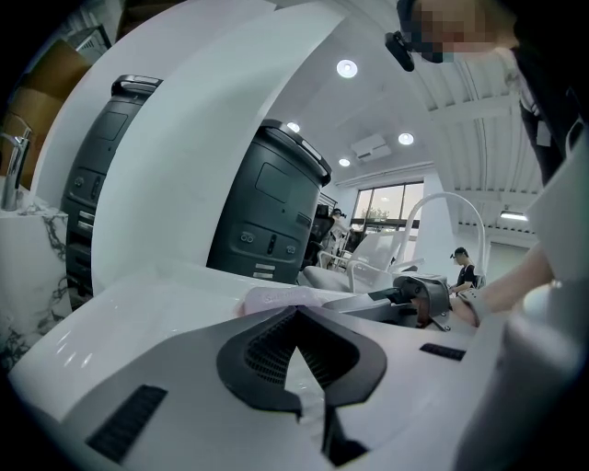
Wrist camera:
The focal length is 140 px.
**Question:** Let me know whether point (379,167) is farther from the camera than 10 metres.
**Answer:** No.

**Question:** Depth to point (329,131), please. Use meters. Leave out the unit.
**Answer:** 4.5

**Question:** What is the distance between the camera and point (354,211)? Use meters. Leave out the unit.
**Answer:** 6.7

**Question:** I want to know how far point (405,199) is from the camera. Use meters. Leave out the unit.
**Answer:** 4.7

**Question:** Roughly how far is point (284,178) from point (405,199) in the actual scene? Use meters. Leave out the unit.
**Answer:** 6.3

